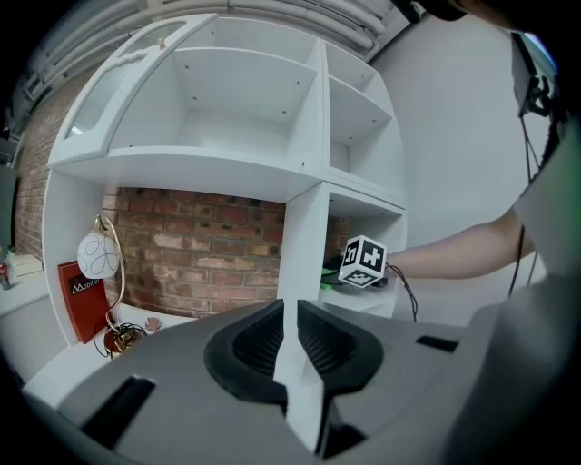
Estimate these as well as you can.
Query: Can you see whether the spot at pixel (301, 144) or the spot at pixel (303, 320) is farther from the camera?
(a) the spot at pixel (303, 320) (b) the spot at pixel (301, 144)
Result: b
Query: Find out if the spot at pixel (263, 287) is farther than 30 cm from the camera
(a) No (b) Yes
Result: b
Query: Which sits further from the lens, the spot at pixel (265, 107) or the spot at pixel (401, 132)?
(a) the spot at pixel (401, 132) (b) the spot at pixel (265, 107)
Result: a
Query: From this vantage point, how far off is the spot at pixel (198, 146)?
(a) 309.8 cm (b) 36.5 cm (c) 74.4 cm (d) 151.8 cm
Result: b
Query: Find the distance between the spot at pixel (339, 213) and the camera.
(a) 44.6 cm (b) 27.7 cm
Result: a
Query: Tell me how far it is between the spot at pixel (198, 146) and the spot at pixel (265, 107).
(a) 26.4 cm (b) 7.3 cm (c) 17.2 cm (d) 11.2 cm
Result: a
